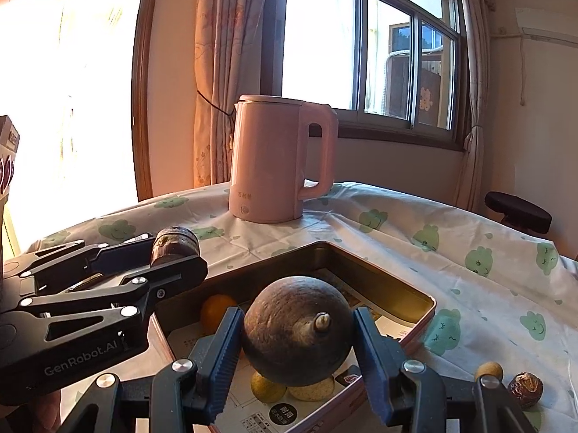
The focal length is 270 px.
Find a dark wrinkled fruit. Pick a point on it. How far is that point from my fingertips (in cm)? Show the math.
Where the fingertips would meet: pixel (297, 318), depth ≈ 12.9 cm
Dark wrinkled fruit: pixel (298, 326), depth ≈ 9.4 cm
Ahead = object depth - fingertip depth = 9.4 - 12.9 = -3.5 cm
Right of the fingertips ≈ 0.0 cm
Down from the fingertips ≈ -0.7 cm
Distance = sqrt(ahead^2 + right^2 + down^2) = sqrt((-3.5)^2 + 0.0^2 + (-0.7)^2) = 3.6 cm
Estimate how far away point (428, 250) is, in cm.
35.7
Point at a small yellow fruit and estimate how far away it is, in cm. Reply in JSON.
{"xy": [264, 389], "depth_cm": 15.8}
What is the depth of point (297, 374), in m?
0.094
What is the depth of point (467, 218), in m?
0.371
